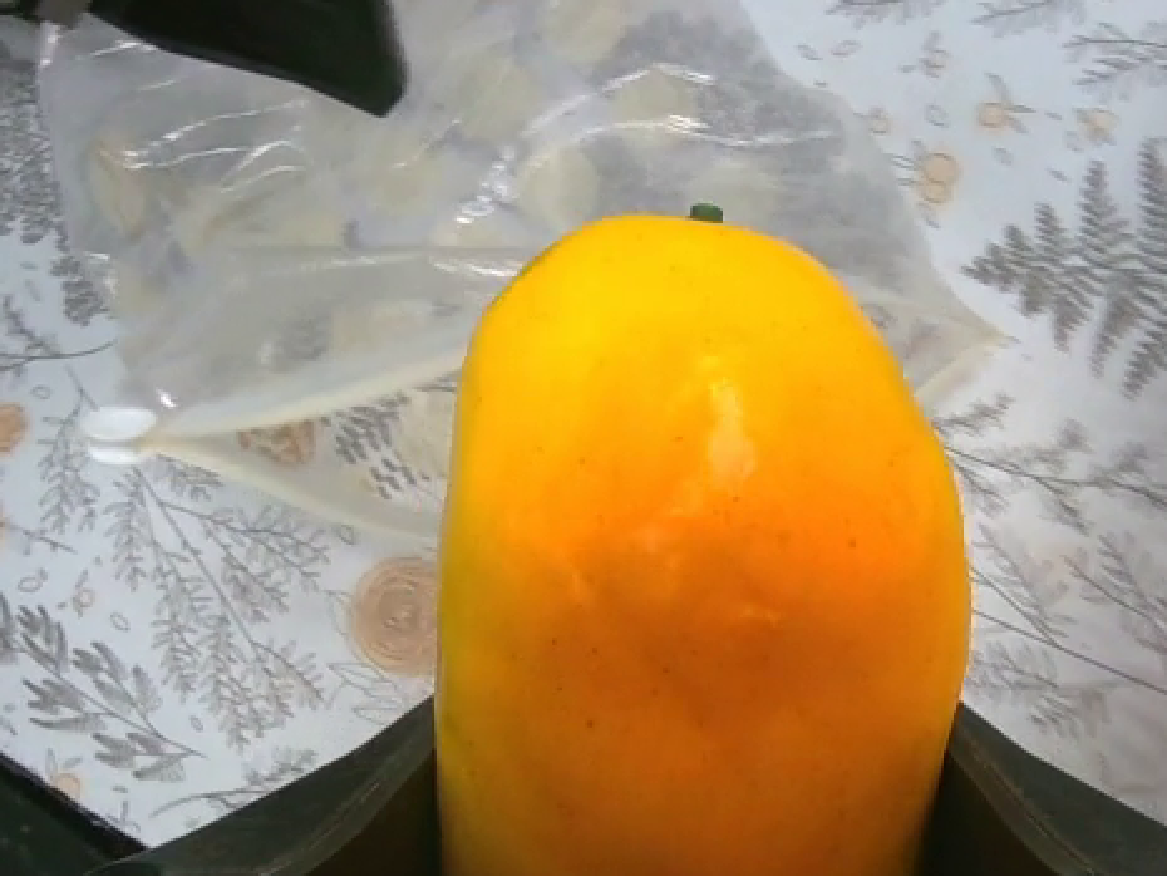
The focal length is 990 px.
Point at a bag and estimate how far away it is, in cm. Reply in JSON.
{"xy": [297, 254], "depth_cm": 34.6}
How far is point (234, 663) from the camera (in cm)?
33.8
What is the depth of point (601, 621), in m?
0.087
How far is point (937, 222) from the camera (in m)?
0.315
